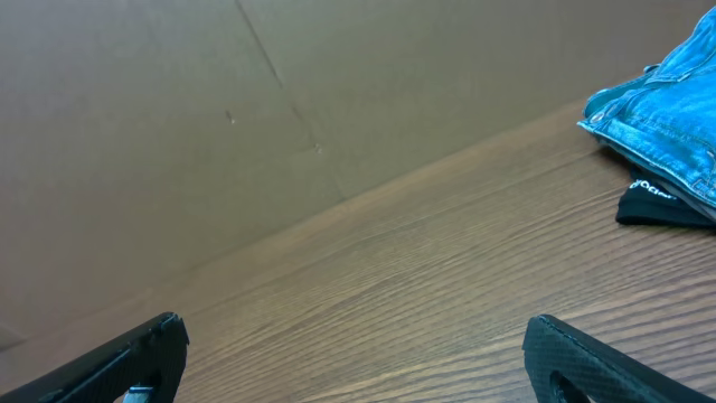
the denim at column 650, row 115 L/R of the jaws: Right.
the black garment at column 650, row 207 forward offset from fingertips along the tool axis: 8 inches.
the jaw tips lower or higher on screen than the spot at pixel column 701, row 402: Higher.
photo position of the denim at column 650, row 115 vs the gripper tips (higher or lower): Higher.
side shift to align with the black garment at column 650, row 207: Right by 10 inches.
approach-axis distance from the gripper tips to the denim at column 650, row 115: 10 inches.
